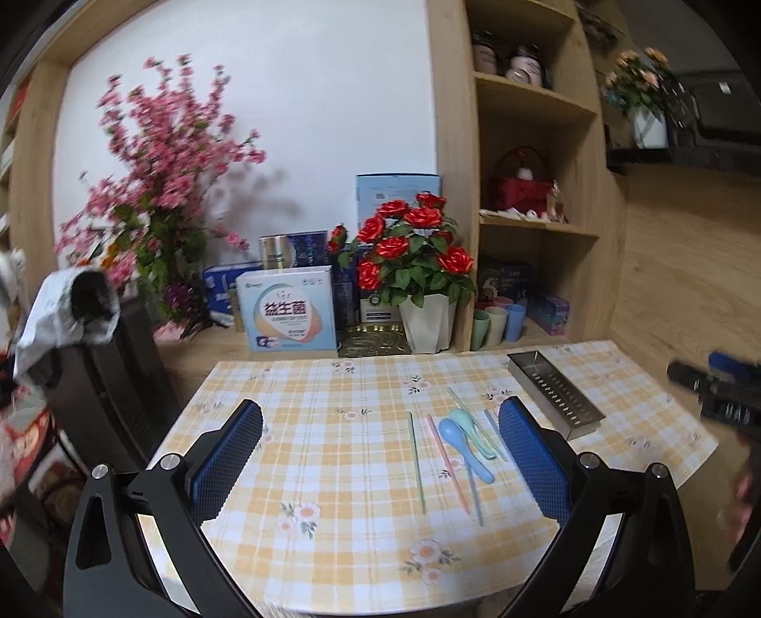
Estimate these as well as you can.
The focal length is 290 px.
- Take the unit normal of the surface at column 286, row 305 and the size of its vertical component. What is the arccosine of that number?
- 89 deg
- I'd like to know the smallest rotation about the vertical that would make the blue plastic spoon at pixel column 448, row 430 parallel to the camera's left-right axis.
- 63 deg
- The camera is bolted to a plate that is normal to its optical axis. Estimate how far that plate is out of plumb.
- 21 deg
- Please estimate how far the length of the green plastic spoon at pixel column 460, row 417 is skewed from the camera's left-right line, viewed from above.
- 70 deg
